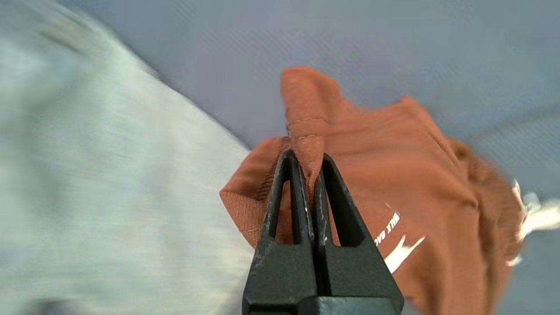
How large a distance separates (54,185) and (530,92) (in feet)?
2.216

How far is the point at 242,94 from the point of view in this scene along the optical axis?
0.435 meters

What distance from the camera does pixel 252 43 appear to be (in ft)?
1.439

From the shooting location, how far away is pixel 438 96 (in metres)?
0.407

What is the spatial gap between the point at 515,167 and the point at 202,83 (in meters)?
0.470

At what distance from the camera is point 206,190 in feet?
1.347

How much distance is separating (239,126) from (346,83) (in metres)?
0.172

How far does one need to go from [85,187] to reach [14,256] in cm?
14.2

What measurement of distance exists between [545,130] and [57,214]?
2.231 ft

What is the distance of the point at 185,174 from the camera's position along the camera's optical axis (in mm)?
409

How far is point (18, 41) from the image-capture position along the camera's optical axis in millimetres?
383

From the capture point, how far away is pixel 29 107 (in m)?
0.371

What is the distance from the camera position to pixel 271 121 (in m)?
0.427

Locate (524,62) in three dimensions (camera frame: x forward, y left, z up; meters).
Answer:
(0.397, -0.344, 0.135)

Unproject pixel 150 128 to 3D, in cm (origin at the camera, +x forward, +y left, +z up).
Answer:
(41.3, 19.1, 4.3)

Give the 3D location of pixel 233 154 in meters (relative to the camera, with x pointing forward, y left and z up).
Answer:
(0.416, 0.070, 0.006)

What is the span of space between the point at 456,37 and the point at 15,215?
677 millimetres

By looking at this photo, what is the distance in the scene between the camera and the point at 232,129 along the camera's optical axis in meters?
0.432
